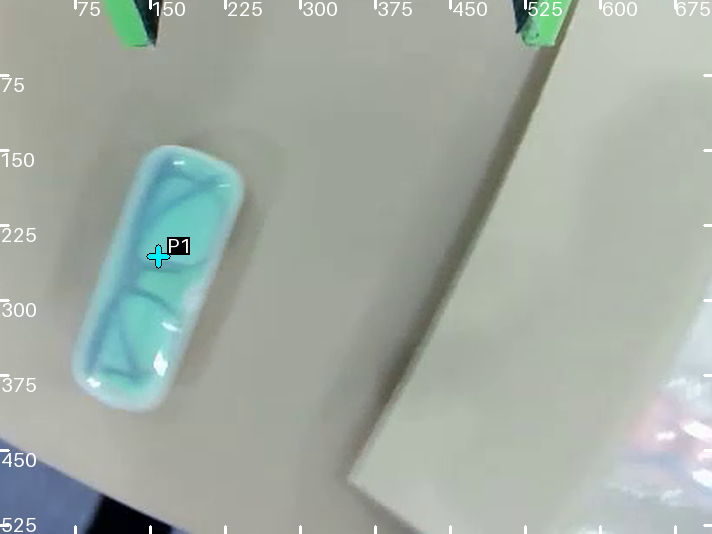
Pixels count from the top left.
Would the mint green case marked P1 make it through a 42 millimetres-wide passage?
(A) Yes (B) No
B

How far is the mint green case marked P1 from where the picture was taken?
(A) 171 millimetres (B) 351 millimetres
B

